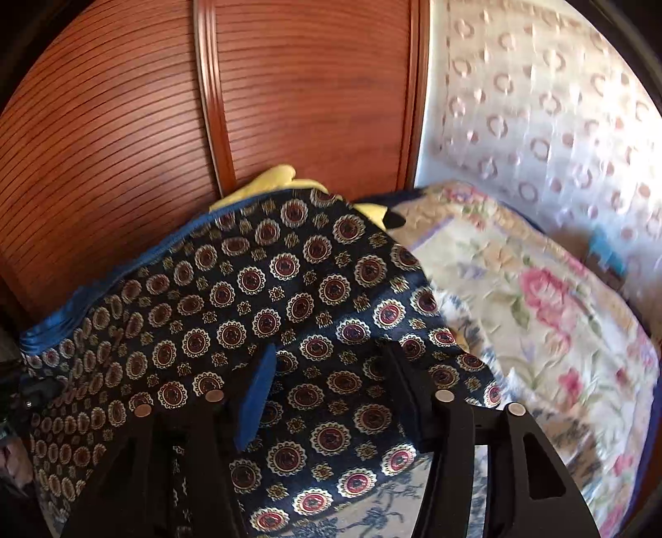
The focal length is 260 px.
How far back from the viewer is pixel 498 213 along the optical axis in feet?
2.76

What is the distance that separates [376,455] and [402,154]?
3.193 ft

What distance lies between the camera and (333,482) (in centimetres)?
8.6

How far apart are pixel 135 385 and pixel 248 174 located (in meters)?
0.55

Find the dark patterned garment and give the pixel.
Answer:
(289, 298)

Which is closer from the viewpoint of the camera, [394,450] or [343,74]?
[394,450]

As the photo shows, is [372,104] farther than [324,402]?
Yes

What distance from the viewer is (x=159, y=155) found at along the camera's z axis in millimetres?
408

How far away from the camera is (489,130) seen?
1.17m

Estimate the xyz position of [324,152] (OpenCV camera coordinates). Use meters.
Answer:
(-0.013, -0.363, 0.649)

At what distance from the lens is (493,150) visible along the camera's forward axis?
1229 millimetres

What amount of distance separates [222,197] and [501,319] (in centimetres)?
74.4

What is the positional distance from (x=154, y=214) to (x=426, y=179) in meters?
1.85

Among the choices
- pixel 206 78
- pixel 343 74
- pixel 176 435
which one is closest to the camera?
pixel 176 435

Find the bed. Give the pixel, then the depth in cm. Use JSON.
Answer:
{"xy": [516, 290], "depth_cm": 61.3}

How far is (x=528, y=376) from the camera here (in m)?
0.42

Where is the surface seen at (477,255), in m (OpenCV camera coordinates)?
(0.462, -0.088, 0.703)

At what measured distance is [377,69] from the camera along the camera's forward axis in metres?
0.56

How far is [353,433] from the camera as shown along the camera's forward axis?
0.322 feet
